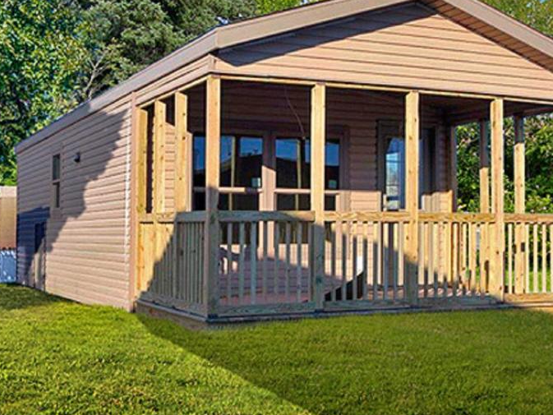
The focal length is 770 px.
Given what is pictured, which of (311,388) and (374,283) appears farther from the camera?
(374,283)

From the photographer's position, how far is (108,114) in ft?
35.8

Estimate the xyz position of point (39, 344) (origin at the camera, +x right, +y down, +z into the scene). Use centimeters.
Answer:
(-221, 129, 742)

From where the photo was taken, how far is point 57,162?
13.5 m

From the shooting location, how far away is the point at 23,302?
38.6 feet

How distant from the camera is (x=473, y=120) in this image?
10922 mm

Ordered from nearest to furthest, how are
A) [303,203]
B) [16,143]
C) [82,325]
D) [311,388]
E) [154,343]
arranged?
[311,388] < [154,343] < [82,325] < [303,203] < [16,143]

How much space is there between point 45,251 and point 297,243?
770cm

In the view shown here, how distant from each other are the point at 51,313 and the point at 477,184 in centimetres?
1115

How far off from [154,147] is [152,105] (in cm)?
56

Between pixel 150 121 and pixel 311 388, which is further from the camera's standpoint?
pixel 150 121

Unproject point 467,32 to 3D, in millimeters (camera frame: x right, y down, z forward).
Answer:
(2279, -2086, 9070)

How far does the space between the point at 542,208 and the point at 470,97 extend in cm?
843

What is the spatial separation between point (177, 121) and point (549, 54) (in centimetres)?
448

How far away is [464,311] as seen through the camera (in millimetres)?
8920

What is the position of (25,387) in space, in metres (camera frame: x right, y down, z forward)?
(-1.76, 1.27, 5.57)

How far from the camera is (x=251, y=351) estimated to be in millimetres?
6631

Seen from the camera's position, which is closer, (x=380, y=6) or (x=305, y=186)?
(x=380, y=6)

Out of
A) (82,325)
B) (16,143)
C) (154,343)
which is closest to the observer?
(154,343)

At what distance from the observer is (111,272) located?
10.6m

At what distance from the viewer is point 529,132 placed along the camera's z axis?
18872mm

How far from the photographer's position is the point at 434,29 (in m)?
8.88

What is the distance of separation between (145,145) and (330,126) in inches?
99.0
